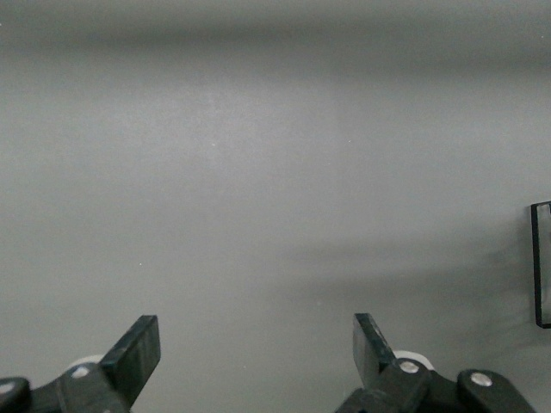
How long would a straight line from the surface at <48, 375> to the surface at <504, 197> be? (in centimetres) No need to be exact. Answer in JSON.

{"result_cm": 89}

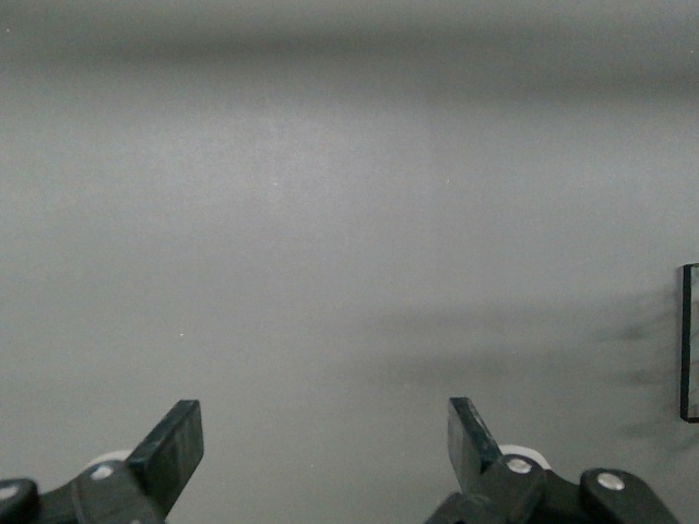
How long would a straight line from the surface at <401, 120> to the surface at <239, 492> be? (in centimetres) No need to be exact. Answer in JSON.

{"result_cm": 58}

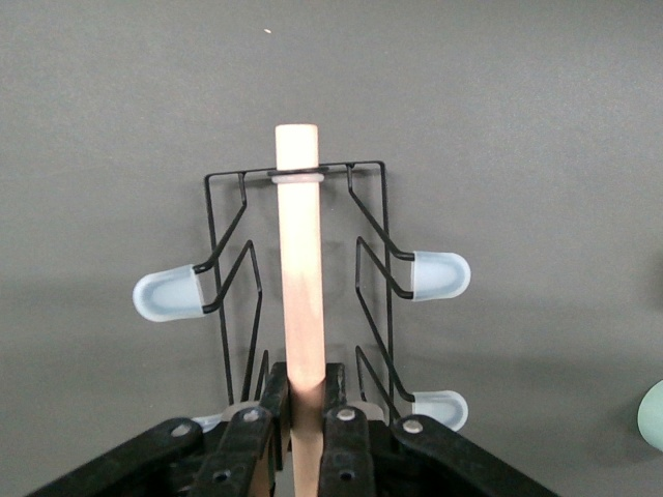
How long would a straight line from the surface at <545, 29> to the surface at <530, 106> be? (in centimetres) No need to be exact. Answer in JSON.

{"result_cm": 6}

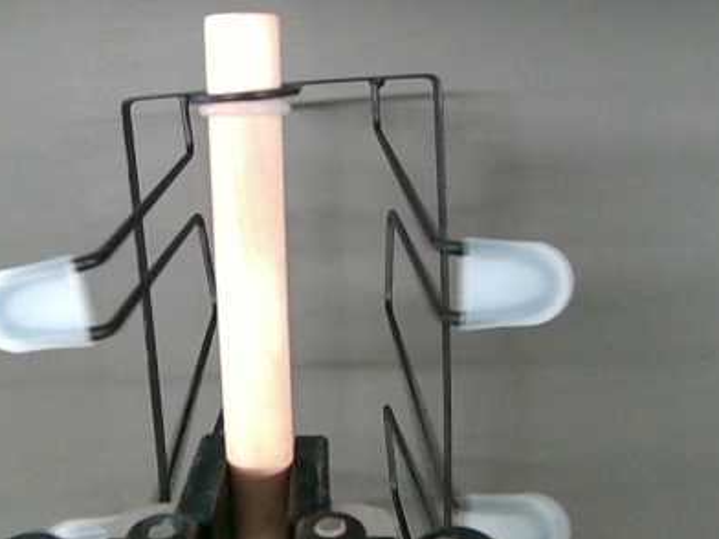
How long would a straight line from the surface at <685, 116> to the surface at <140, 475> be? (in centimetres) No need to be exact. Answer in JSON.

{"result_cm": 36}

